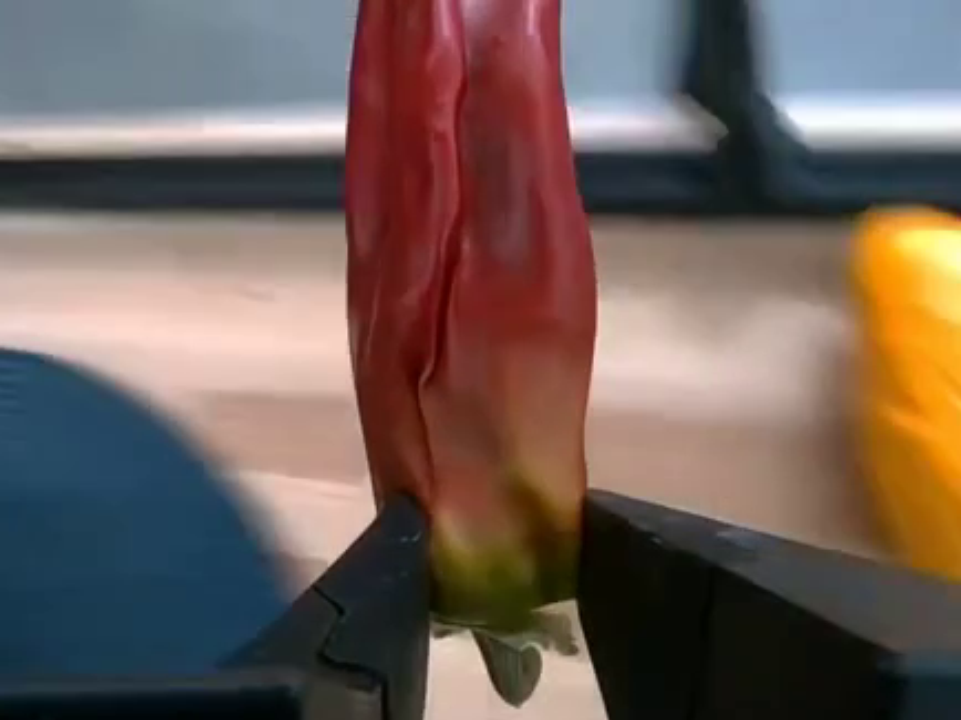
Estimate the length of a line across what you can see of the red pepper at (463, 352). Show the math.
True size: about 3.4 cm
Edge pixels: (353, 354), (594, 350)
Size in pixels = sqrt((594 - 353)^2 + (354 - 350)^2) = 241 px
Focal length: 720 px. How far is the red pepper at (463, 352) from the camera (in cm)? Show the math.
Distance from the camera = focal length * true size / size in pixels = 720 * 3.4 / 241 = 10.2 cm
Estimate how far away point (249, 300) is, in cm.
27.4
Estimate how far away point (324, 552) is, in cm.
24.1
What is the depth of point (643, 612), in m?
0.077
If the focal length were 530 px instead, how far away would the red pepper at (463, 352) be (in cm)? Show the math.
Distance from the camera = focal length * true size / size in pixels = 530 * 3.4 / 241 = 7.5 cm
